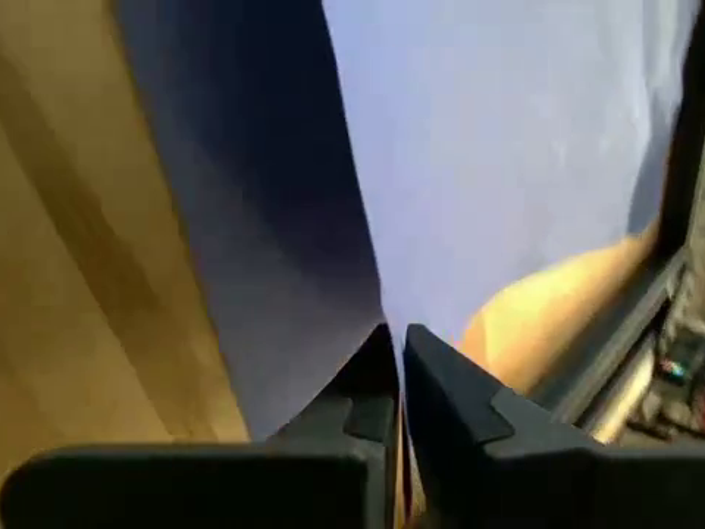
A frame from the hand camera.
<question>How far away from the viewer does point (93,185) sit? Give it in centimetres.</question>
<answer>9.2 centimetres.</answer>
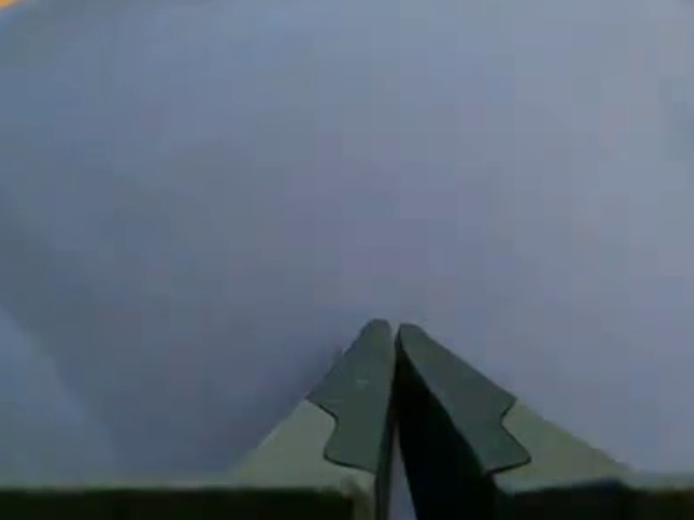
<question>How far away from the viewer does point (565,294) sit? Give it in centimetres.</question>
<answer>11.0 centimetres.</answer>
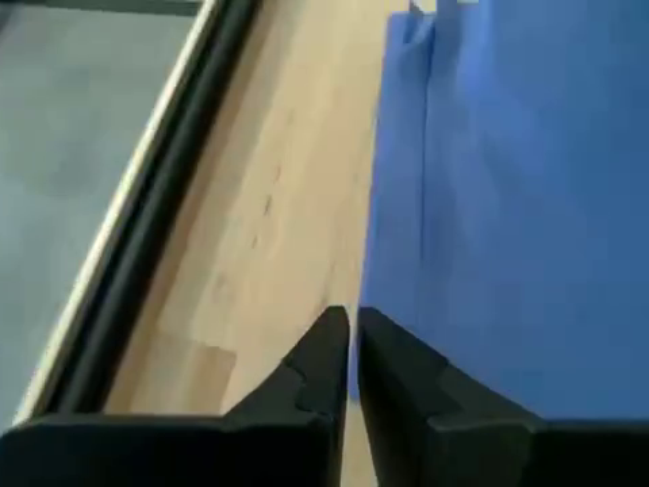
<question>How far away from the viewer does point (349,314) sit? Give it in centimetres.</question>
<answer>20.1 centimetres.</answer>
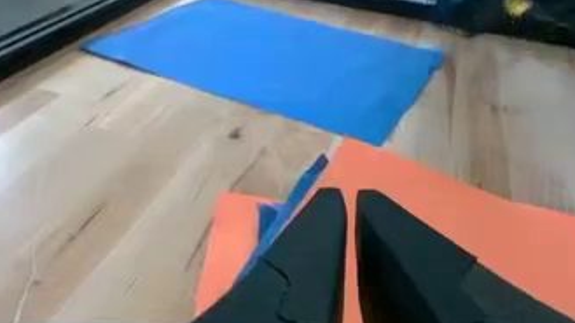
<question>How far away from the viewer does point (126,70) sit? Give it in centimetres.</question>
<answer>50.9 centimetres.</answer>
